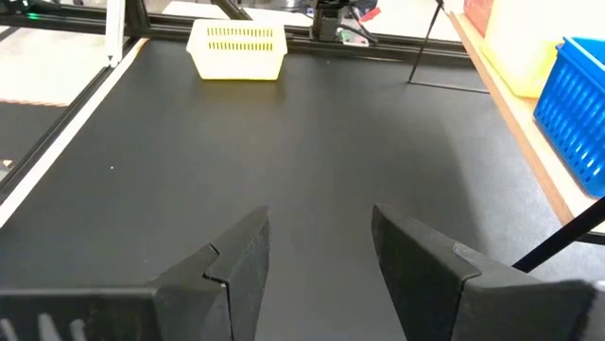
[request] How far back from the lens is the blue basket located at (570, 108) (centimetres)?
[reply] 21.8
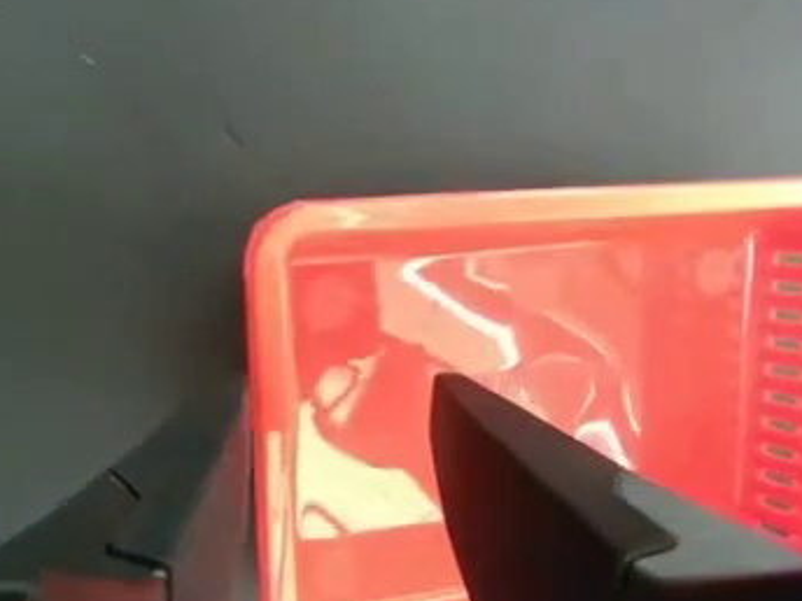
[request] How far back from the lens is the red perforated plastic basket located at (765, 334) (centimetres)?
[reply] 18.7
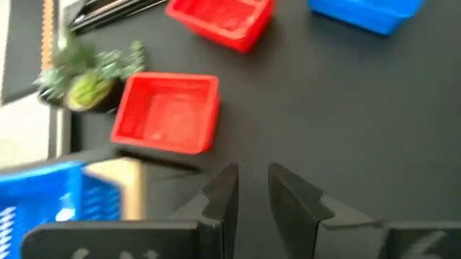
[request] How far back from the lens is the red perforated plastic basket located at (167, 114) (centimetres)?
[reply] 40.8
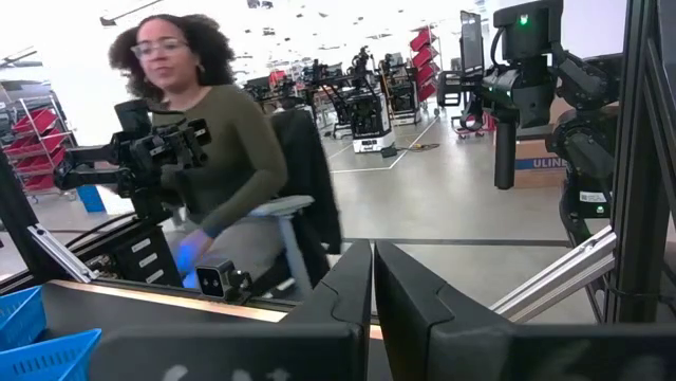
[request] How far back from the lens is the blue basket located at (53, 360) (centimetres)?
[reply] 33.1
